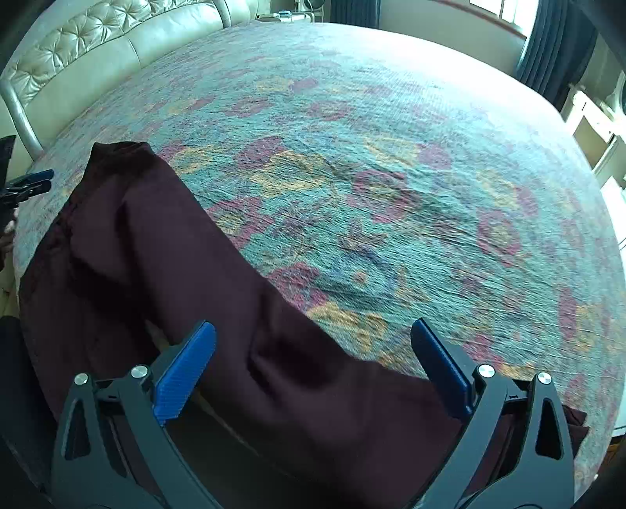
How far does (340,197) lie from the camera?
238 millimetres

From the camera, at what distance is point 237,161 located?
0.896ft

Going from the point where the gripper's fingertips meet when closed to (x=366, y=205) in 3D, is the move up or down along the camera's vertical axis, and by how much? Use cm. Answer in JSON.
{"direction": "up", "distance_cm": 8.7}

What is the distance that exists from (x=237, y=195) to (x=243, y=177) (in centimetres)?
2.8

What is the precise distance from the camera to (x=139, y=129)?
14.65 inches

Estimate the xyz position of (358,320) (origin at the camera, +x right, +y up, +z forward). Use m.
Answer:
(0.034, -0.049, 0.182)

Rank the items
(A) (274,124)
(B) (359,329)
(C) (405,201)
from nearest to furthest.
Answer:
(B) (359,329) → (C) (405,201) → (A) (274,124)

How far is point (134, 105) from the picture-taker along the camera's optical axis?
0.476 m

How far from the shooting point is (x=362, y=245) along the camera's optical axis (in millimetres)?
211

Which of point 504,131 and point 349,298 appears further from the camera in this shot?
point 504,131

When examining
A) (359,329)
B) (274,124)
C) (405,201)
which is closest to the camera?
(359,329)

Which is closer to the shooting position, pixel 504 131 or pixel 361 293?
pixel 361 293

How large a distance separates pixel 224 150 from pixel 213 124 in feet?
0.298

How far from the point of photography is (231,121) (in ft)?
1.065

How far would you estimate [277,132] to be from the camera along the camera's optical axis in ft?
0.977

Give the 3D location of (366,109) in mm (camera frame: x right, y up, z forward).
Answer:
(79, 223, 317)

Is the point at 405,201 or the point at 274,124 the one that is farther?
the point at 274,124

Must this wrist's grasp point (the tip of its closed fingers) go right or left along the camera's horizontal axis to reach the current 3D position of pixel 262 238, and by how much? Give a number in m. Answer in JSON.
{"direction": "left", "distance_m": 0.048}

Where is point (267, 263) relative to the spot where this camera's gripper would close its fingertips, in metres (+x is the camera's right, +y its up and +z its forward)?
(-0.041, 0.031, 0.078)

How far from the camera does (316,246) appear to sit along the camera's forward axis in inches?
8.37

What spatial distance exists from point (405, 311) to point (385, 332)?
0.076 feet

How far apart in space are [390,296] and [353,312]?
0.033 meters

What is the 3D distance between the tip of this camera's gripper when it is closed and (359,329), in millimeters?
62

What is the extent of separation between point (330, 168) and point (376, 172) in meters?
0.051

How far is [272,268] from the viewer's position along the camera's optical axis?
0.205 metres

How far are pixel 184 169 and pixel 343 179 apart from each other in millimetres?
207

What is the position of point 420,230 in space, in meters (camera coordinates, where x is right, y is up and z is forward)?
(0.100, 0.025, 0.215)
